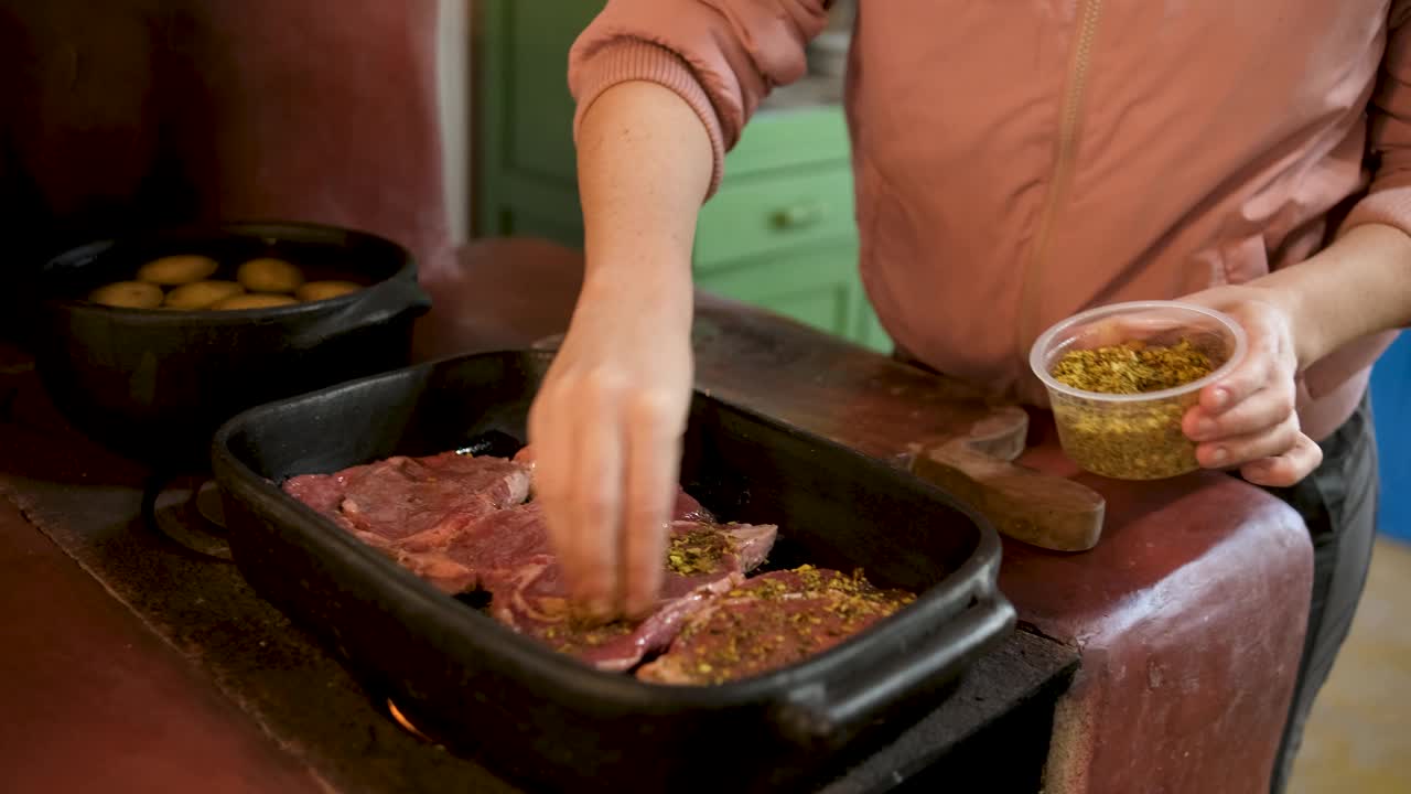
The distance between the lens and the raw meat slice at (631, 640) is 37.1 in.
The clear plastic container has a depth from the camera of 41.1 in.
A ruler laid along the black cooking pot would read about 9.3 in.
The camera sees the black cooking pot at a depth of 44.4 in.
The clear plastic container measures 4.4 in across.
